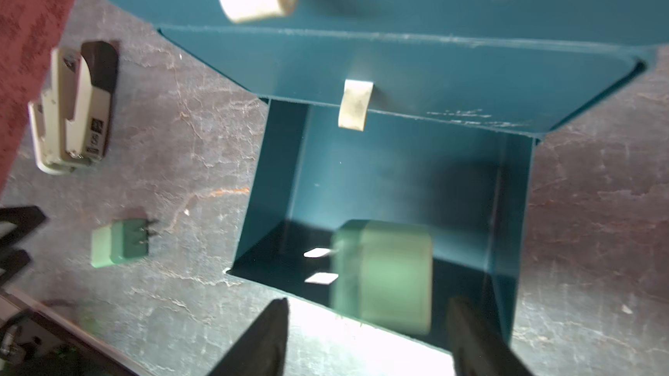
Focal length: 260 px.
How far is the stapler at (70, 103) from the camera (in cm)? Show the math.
Physical span ≈ 15.0 cm
Edges: (58, 174), (79, 51)
Span in the image = √((79 - 58)² + (174 - 51)²) = 125 px
Depth = focal length · physical span / span in the image = 260 · 15.0 / 125 = 31.2 cm
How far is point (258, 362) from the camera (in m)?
0.071
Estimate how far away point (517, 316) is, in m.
0.192
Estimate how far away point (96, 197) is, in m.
0.324
